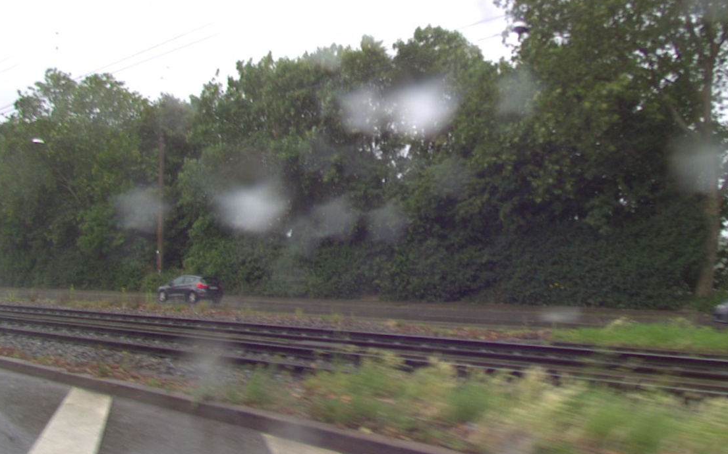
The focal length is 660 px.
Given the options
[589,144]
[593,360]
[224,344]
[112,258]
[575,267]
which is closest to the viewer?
[593,360]

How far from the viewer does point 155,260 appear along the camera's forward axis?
48.7 metres

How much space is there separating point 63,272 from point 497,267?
38.6 metres

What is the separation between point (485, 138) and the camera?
28.4 metres

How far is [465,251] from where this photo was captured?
31.2 m

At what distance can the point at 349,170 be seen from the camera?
117 ft

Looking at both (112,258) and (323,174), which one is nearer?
(323,174)

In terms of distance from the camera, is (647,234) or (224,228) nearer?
(647,234)

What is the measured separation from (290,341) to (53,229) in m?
47.6

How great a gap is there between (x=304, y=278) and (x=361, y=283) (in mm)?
4005

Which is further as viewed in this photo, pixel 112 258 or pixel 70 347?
pixel 112 258

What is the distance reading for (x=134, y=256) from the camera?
48.9 metres

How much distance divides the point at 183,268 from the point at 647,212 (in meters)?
29.6

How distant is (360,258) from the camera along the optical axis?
34594mm

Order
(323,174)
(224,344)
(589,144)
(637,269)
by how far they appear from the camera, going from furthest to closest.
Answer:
(323,174), (637,269), (589,144), (224,344)

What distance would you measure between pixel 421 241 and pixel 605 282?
9.00 metres

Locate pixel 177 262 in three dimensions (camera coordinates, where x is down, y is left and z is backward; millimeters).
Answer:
(2586, 13965, -49103)

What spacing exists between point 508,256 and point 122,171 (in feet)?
113

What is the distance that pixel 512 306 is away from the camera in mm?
29308

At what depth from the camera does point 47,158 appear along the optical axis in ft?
164

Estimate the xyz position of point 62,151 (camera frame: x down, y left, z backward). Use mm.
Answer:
(-5571, 22996, -50348)

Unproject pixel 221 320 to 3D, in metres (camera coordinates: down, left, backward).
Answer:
(2.66, 4.17, -19.09)

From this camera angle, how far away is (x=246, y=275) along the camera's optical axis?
131 feet
